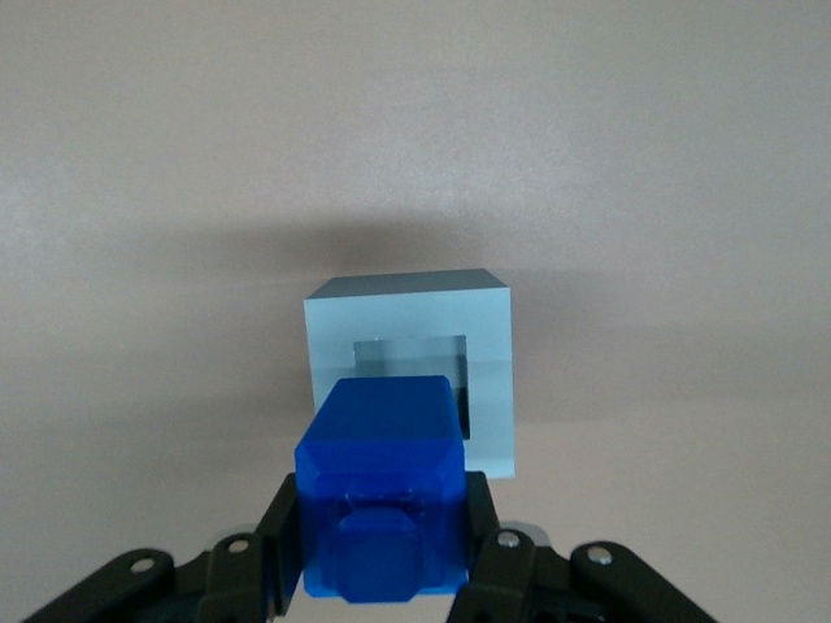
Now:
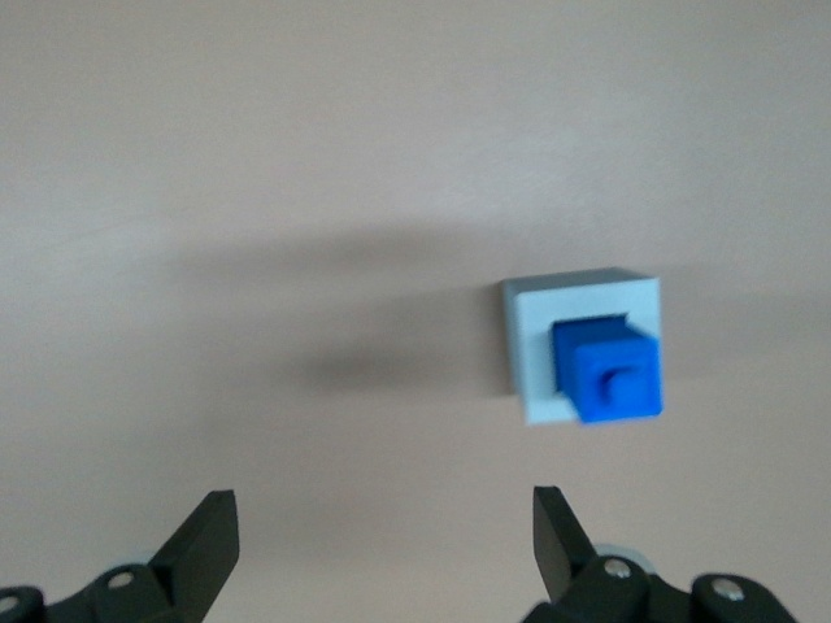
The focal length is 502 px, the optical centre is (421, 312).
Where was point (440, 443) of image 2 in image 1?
[245, 494]
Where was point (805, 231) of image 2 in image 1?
[731, 237]
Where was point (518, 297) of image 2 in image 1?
[306, 306]
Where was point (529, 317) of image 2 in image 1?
[320, 335]
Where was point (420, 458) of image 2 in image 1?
[217, 513]
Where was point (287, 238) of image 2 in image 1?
[25, 200]
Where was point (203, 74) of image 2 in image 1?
out of view
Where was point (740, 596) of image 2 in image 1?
on the gripper
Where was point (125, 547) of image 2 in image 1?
out of view
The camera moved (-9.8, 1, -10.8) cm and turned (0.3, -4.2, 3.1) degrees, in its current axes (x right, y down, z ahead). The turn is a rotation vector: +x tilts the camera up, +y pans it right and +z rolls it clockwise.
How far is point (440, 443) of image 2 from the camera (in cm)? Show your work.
In image 1: (245, 494)
Lens distortion: small
Without the rotation = (245, 494) rotated by (-0.3, 4.2, -3.1) degrees = (295, 501)
Shift in x = 295 - 440 = -145 px
Pixels from centre = 295 - 421 = -126 px
Depth = (focal length * move right - pixels from centre * move ahead) / shift = (502 * (-9.8) - (-126) * (-10.8)) / (-145) = (-4919.6 - 1360.8) / (-145) = -6280.4 / (-145) = 43.3 cm
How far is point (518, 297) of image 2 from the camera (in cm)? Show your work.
In image 1: (306, 306)
Lens distortion: small
Without the rotation = (306, 306) rotated by (-0.3, 4.2, -3.1) degrees = (344, 314)
Shift in x = 344 - 518 = -174 px
Pixels from centre = 344 - 421 = -77 px
Depth = (focal length * move right - pixels from centre * move ahead) / shift = (502 * (-9.8) - (-77) * (-10.8)) / (-174) = (-4919.6 - 831.6) / (-174) = -5751.2 / (-174) = 33.1 cm
